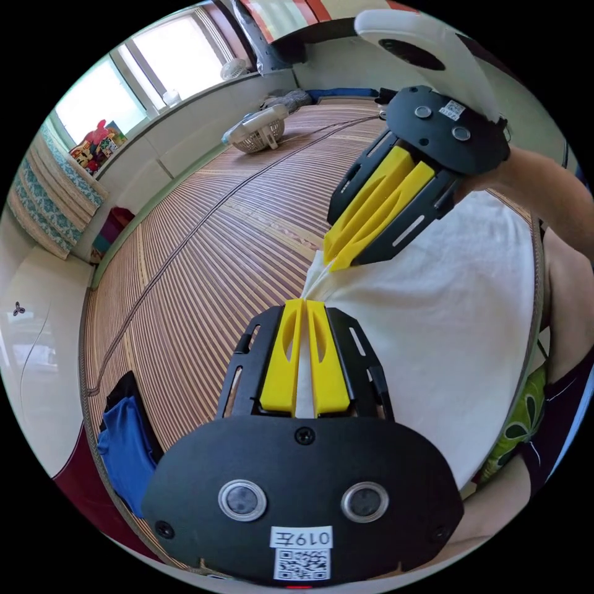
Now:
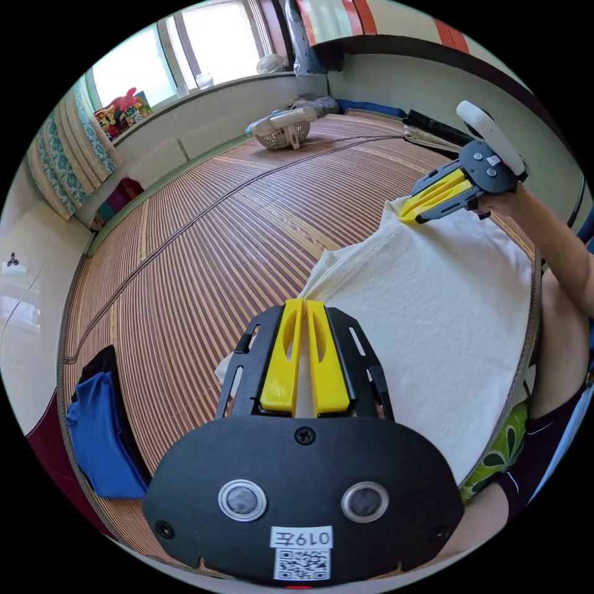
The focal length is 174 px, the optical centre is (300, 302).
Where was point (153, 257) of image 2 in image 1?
[155, 281]
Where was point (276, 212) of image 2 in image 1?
[263, 218]
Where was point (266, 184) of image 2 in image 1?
[249, 191]
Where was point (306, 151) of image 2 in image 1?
[285, 149]
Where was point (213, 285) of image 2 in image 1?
[214, 300]
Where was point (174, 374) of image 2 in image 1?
[192, 389]
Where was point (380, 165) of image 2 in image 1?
[360, 150]
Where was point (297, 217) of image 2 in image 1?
[284, 219]
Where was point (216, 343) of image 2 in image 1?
[225, 355]
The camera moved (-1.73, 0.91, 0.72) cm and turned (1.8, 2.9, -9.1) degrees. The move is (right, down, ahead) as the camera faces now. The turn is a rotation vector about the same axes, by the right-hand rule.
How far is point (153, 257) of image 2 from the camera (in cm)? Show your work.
In image 1: (155, 281)
Lens distortion: too large to triangulate
Depth ≈ 37.7 cm
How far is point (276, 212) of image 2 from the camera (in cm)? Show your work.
In image 1: (263, 218)
Lens distortion: too large to triangulate
Depth ≈ 34.0 cm
